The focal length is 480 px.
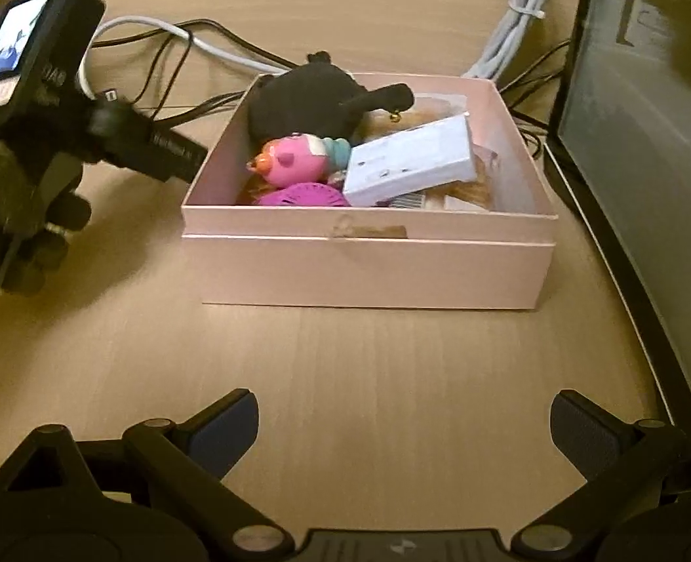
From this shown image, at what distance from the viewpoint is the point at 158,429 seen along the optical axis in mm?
88

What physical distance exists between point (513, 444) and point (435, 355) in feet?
0.21

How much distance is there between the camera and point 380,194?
0.908ft

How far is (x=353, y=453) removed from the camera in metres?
0.22

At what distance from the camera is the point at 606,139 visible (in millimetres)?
298

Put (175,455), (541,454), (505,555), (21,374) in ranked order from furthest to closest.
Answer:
(21,374) → (541,454) → (175,455) → (505,555)

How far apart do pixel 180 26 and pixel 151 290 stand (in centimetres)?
29.3

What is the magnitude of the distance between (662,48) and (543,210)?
13.6 centimetres

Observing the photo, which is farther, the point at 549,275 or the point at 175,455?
the point at 549,275

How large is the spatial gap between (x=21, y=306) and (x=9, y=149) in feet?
0.39

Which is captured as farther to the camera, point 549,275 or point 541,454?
point 549,275

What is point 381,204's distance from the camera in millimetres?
282

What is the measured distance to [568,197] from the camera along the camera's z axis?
36.4cm

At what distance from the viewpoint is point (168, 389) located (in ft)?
0.80

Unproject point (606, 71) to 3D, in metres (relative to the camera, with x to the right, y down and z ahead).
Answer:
(0.186, -0.154, 0.298)

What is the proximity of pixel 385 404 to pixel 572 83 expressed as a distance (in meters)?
0.30

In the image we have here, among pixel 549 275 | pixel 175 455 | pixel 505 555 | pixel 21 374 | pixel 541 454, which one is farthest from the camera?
pixel 549 275

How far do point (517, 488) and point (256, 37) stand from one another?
0.44 meters

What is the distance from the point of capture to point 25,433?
215 millimetres

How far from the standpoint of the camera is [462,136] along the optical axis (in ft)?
0.87

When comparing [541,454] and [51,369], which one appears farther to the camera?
[51,369]

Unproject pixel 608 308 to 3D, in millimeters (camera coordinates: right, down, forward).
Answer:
(170, 19, 286)

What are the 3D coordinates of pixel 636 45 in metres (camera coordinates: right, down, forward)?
(0.191, -0.160, 0.259)
